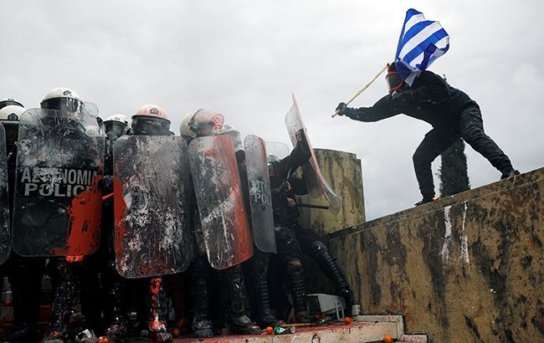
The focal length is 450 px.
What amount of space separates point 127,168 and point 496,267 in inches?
110

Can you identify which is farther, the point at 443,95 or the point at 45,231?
the point at 443,95

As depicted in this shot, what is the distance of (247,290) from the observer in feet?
15.4

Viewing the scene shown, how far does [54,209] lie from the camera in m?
3.32

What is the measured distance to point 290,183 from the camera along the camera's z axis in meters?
5.10

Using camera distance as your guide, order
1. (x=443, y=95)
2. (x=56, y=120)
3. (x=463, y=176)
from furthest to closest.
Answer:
1. (x=463, y=176)
2. (x=443, y=95)
3. (x=56, y=120)

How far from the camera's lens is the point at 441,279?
11.8 ft

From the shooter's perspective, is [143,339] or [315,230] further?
[315,230]

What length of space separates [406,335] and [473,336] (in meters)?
0.68

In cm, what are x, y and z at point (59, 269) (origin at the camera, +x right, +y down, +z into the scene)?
(-157, 72, 334)

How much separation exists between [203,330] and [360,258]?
1.77 meters

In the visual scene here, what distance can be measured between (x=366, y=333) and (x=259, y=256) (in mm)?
1130

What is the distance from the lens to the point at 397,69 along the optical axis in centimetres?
460

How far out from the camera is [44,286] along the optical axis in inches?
200

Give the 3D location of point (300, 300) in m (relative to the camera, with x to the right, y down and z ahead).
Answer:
(0.27, 1.26, 4.42)

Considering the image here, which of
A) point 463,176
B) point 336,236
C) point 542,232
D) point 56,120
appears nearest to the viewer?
point 542,232

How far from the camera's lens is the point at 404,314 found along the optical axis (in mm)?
3926

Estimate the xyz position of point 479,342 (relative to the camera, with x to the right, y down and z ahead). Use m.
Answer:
(1.49, 1.23, 3.26)

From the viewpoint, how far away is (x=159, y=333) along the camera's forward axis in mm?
3162

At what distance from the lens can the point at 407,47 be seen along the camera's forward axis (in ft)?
15.1

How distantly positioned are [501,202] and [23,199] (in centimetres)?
338

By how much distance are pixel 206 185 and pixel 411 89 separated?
2.22 meters

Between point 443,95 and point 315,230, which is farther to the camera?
point 315,230
